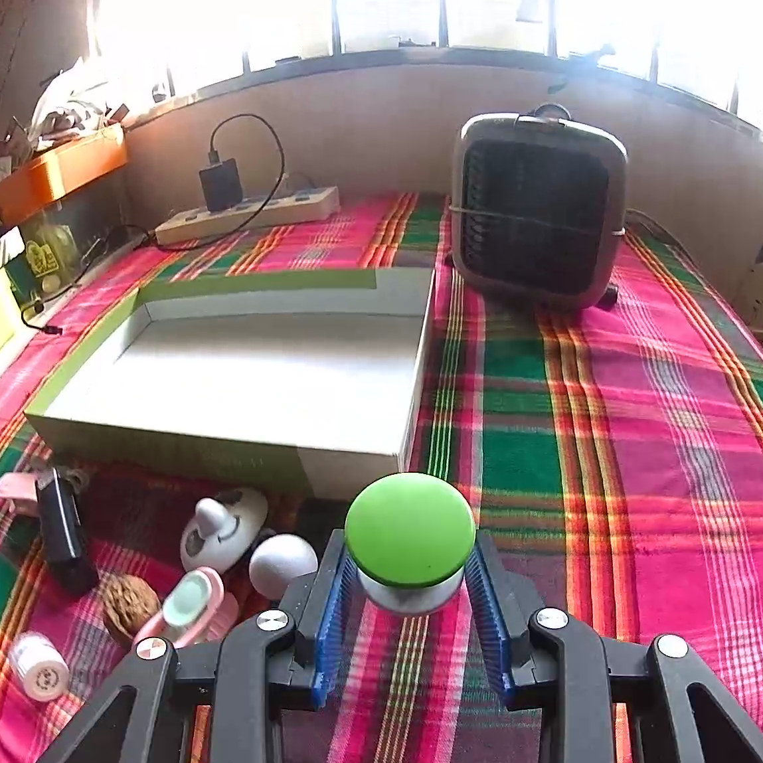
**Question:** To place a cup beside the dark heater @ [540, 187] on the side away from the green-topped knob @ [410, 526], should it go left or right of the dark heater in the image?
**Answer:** Right.

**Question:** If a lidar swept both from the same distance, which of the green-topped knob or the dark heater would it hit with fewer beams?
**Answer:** The green-topped knob.

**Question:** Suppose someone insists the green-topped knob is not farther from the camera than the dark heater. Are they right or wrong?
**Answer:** Right.

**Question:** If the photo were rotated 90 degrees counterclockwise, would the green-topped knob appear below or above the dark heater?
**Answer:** Below.

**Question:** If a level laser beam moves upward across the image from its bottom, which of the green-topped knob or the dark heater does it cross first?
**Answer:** The green-topped knob.

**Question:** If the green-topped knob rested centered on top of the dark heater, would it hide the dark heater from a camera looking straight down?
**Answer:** No.

